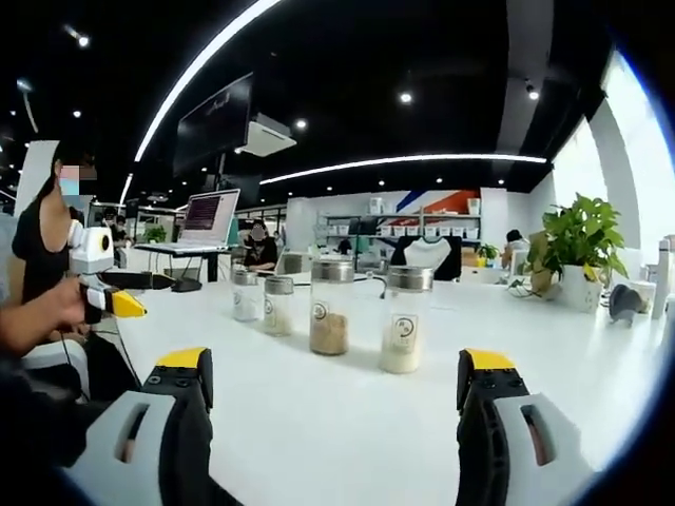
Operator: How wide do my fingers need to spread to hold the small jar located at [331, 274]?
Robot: around 1.8 inches
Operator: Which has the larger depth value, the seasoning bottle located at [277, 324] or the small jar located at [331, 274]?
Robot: the seasoning bottle
